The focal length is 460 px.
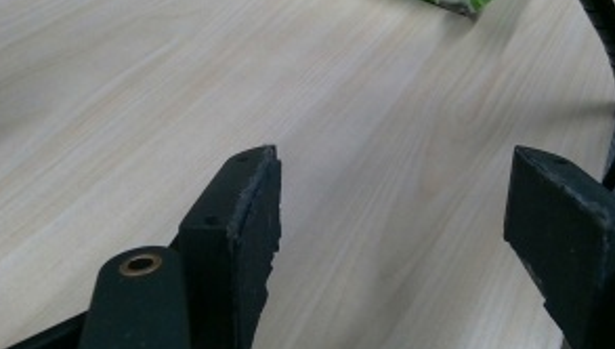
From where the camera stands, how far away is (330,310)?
6.62 inches

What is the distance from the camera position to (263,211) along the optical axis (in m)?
0.090

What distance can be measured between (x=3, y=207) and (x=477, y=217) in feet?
0.631

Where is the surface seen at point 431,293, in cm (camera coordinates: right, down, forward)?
(4.7, 4.5, 17.2)

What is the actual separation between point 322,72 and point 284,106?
3.2 cm

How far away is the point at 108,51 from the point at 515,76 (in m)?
0.223

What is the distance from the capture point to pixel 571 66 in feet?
0.831

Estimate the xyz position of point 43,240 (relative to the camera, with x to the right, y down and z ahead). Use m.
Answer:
(-0.099, 0.025, 0.183)

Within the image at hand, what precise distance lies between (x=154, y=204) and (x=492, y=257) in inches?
5.48

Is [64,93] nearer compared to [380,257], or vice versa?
[380,257]

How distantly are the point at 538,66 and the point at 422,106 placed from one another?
0.275 feet

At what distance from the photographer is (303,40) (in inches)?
10.17

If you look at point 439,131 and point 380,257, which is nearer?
point 380,257

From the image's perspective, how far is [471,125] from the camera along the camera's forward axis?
223 millimetres

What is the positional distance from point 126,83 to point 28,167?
5.9 centimetres

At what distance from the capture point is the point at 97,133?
0.215 m

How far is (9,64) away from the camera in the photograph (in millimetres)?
240

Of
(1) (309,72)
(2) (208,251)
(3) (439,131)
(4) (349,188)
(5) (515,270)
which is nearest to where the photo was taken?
(2) (208,251)

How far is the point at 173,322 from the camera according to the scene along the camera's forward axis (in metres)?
0.060

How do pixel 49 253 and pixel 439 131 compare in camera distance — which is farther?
pixel 439 131

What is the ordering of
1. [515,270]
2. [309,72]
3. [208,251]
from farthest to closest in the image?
1. [309,72]
2. [515,270]
3. [208,251]

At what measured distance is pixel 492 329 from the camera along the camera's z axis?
6.45 inches

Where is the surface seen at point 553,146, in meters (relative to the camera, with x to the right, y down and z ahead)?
(0.123, -0.014, 0.216)
